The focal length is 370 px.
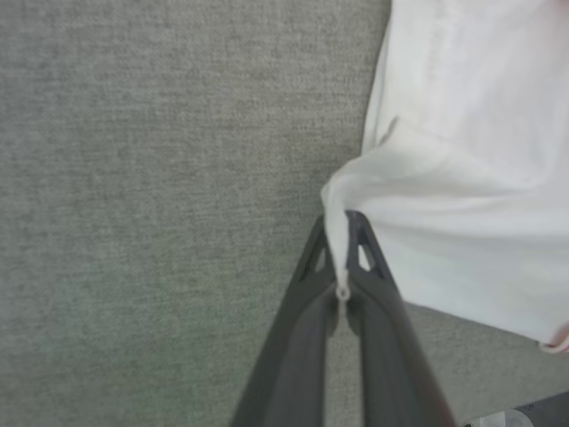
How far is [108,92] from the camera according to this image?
100mm

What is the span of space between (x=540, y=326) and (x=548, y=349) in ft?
0.048

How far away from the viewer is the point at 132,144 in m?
0.104

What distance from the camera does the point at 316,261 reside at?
0.283ft

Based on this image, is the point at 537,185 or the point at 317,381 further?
the point at 537,185

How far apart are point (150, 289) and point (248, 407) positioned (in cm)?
6.4

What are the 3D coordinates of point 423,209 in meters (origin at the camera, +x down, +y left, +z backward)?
(-0.001, -0.042, -0.109)

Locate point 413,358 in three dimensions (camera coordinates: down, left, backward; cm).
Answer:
(2.5, -2.2, -6.4)

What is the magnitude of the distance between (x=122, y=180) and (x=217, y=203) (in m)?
0.026

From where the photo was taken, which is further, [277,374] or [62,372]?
[62,372]

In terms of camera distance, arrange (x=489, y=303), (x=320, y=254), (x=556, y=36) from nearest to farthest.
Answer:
1. (x=320, y=254)
2. (x=556, y=36)
3. (x=489, y=303)

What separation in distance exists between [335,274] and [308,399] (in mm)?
26

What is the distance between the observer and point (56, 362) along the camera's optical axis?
0.372ft

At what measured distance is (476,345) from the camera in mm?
138

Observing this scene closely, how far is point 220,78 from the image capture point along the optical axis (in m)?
0.103

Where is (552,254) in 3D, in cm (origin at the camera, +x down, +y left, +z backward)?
(1.5, -9.4, -12.1)

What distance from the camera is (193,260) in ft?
0.369

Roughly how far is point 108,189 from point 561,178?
0.143 metres

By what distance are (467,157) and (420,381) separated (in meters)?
0.069

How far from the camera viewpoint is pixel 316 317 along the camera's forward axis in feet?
0.237

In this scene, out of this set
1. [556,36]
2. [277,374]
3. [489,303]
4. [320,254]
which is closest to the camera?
[277,374]

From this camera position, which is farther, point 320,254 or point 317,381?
point 320,254

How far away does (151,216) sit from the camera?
0.108 metres
